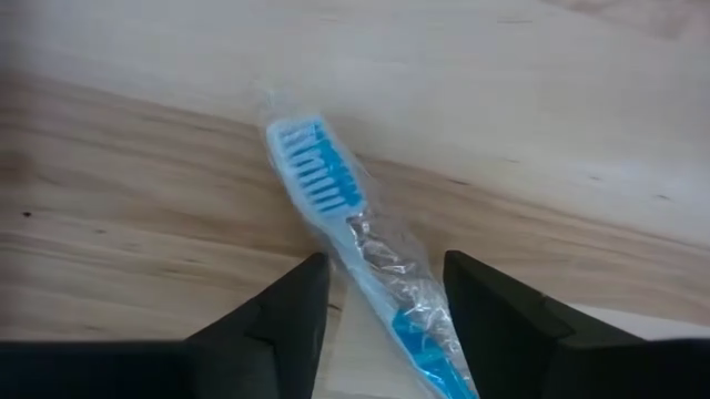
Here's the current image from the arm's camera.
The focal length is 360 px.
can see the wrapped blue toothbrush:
YES
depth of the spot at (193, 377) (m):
0.04
